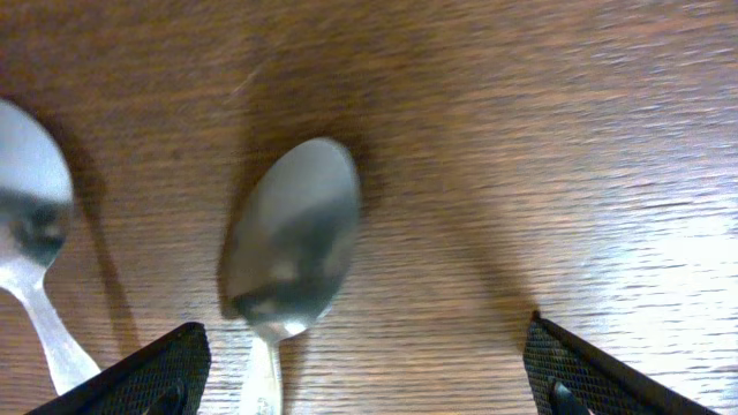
For the TCP to aim directly at the spoon seen at [37, 191], the required in-plane correction is 81mm left and 36mm up.
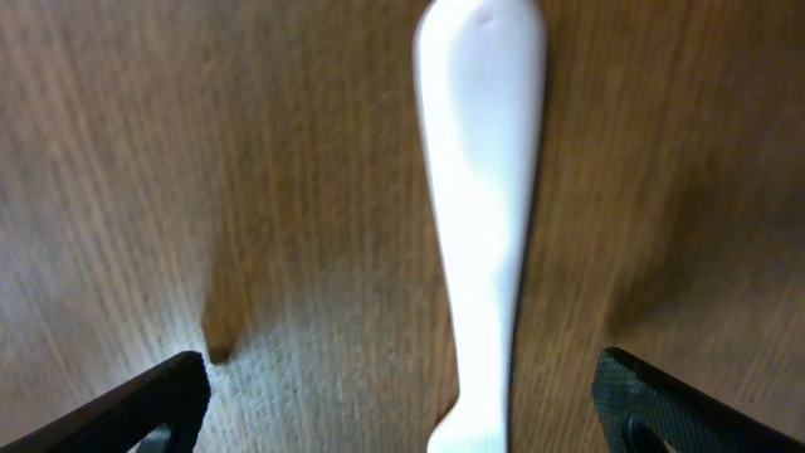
For the TCP to aim directly at the spoon, the required in-plane correction is 14mm right and 70mm up.
